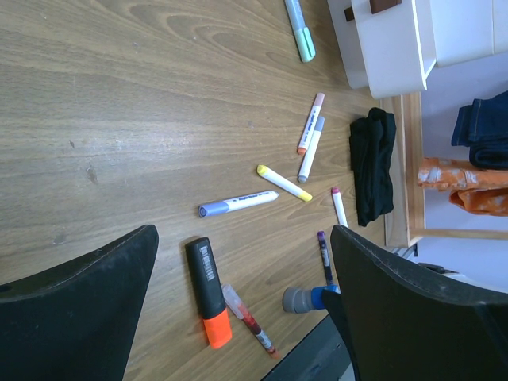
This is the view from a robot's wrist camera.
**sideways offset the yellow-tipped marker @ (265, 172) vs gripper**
right 1.8 cm

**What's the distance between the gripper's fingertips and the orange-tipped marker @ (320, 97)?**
approximately 40.1 cm

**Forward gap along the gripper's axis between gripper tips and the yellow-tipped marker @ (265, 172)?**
approximately 17.7 cm

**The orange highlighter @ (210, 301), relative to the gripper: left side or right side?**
left

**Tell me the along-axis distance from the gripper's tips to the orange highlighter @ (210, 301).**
approximately 2.8 cm

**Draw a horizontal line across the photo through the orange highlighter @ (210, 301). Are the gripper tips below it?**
no

